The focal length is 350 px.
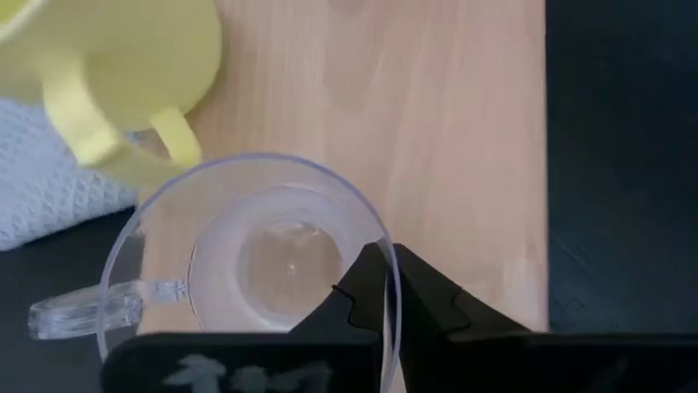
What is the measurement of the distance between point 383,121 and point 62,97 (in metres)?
0.113

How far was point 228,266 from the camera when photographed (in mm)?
134

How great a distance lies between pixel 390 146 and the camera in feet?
0.520

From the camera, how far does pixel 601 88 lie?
19.9 centimetres

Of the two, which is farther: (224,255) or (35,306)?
(35,306)

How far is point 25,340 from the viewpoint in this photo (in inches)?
7.72

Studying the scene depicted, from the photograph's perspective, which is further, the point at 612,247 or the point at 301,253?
the point at 612,247

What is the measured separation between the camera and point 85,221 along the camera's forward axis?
0.640 ft

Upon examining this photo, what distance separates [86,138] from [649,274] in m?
0.272

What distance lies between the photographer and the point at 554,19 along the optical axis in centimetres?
19.9

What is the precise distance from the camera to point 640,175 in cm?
19.9

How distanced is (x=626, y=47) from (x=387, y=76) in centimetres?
15.1

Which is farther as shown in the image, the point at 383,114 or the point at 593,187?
the point at 593,187

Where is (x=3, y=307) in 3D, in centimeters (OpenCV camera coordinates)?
(-19.4, 6.2, 19.6)

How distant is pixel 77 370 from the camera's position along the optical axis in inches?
7.72

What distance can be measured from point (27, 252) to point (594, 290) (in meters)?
0.320

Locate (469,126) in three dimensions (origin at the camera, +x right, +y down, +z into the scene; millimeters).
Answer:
(54, -32, 160)

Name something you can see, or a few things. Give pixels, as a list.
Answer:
- clear cup [262,257]
